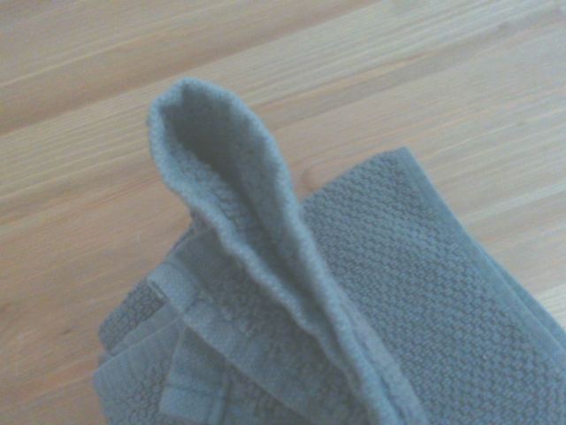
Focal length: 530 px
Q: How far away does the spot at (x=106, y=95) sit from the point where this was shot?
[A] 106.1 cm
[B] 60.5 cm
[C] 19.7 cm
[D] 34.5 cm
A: D
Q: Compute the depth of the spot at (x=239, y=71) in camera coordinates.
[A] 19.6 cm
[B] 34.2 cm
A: B
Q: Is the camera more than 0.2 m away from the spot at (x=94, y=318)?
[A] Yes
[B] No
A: A
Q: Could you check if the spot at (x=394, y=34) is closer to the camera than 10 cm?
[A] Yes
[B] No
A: B
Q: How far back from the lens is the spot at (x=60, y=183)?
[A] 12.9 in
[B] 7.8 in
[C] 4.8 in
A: A
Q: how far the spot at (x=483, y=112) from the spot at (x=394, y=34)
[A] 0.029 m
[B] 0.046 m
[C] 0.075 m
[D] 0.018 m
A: C
